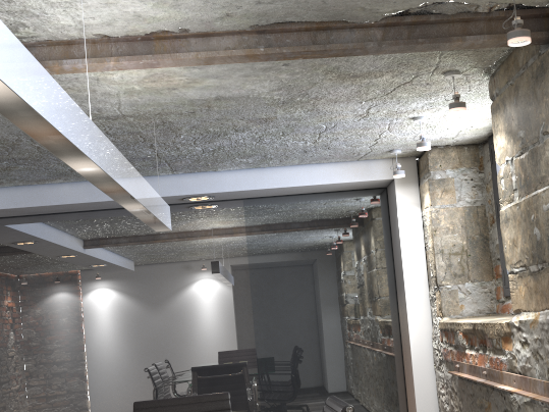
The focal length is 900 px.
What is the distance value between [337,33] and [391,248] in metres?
3.26

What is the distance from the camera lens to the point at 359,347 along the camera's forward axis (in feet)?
20.1

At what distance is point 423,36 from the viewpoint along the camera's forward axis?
3119mm

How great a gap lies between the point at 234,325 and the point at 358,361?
0.87 meters

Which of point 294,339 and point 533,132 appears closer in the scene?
point 533,132

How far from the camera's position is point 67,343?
6.14 metres

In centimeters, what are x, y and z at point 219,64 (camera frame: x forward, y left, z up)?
(349, 20, 53)

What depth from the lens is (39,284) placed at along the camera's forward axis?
6.19m

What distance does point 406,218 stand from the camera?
19.2ft

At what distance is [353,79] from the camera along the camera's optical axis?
151 inches

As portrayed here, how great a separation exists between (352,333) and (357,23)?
11.1ft

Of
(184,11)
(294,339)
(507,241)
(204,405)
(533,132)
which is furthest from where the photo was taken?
(294,339)

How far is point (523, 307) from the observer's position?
3633mm

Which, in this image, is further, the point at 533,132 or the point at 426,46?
the point at 533,132

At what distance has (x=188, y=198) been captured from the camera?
598 centimetres

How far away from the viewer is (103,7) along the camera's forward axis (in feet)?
9.21

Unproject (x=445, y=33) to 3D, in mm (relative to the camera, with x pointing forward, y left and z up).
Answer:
(3120, -593, 598)

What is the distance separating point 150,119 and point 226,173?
160 centimetres

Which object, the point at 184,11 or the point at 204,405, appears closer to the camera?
the point at 184,11

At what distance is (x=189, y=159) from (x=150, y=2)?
104 inches

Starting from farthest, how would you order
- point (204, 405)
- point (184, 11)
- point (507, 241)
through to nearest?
point (204, 405) → point (507, 241) → point (184, 11)

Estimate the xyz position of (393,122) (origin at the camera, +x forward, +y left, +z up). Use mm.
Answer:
(4782, -633, 440)

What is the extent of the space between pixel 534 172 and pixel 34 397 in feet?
13.1
